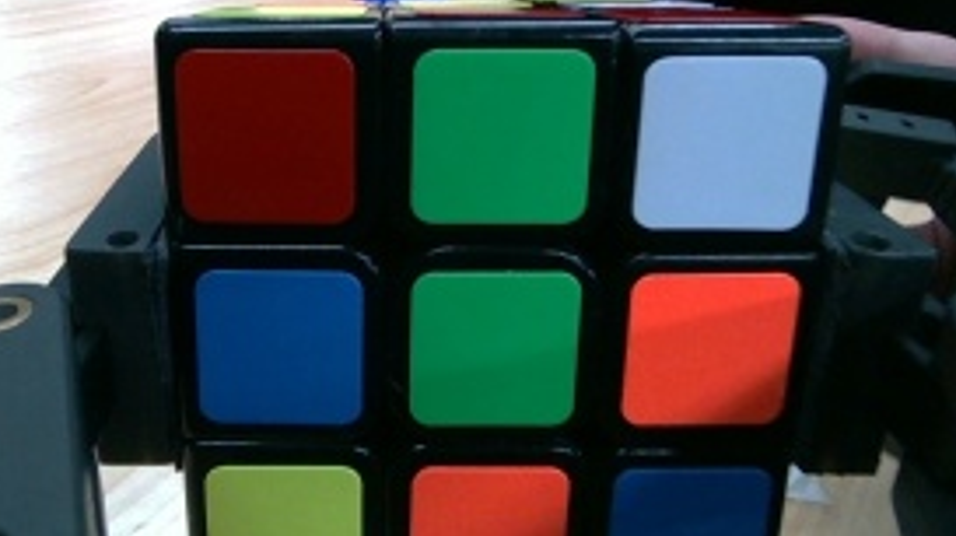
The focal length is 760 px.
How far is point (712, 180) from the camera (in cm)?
7.0
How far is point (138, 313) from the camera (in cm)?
7.3
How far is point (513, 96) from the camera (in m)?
0.07
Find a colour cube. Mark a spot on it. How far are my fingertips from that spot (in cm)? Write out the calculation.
Where the fingertips would meet: at (444, 170), depth ≈ 11.2 cm
Colour cube: at (499, 190), depth ≈ 7.1 cm
Ahead = object depth - fingertip depth = 7.1 - 11.2 = -4.1 cm
Right of the fingertips ≈ 0.2 cm
Down from the fingertips ≈ 0.1 cm
Distance = √(ahead² + right² + down²) = √((-4.1)² + 0.2² + 0.1²) = 4.1 cm
